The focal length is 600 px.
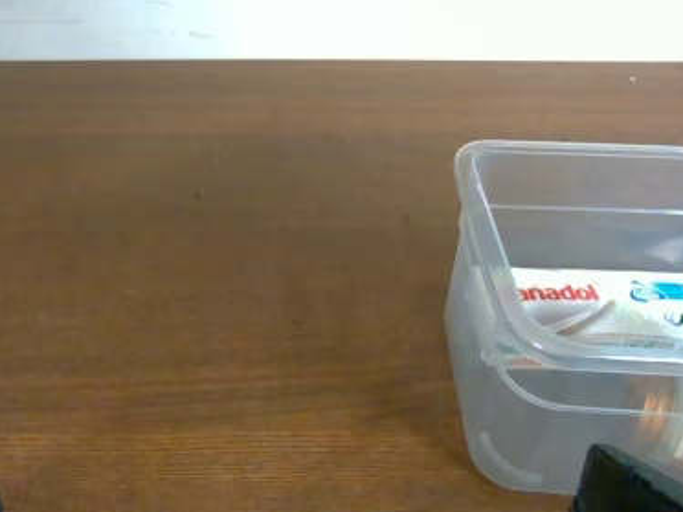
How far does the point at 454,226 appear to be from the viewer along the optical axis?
15.66 inches

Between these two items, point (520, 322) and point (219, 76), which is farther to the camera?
point (219, 76)

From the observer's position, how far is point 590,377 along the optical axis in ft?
0.745

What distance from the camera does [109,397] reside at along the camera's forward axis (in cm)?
27.4

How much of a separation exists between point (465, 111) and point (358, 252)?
0.728 feet

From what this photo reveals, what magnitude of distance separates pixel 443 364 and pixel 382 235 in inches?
4.17

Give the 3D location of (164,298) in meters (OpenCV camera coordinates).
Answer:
(-0.100, 0.024, 0.327)

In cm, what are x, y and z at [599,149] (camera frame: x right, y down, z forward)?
(12.2, -5.1, 29.5)

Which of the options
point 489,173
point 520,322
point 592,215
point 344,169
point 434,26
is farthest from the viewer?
point 434,26

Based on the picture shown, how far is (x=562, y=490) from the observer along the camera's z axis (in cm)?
25.7

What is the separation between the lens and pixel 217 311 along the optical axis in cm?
32.3

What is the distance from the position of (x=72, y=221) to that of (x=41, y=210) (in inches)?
1.03

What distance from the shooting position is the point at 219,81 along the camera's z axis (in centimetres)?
54.4

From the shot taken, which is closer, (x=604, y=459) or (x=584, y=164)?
(x=604, y=459)

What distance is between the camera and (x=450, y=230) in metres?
0.396

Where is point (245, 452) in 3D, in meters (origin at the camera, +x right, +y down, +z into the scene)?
(-0.043, 0.087, 0.258)

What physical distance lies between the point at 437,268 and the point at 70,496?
232 mm

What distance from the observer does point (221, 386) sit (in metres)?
0.284

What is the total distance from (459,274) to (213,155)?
0.231 metres

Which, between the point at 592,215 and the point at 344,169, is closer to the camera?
the point at 592,215

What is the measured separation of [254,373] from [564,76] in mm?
465

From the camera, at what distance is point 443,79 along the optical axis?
577 mm

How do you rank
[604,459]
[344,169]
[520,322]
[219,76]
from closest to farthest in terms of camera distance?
1. [604,459]
2. [520,322]
3. [344,169]
4. [219,76]
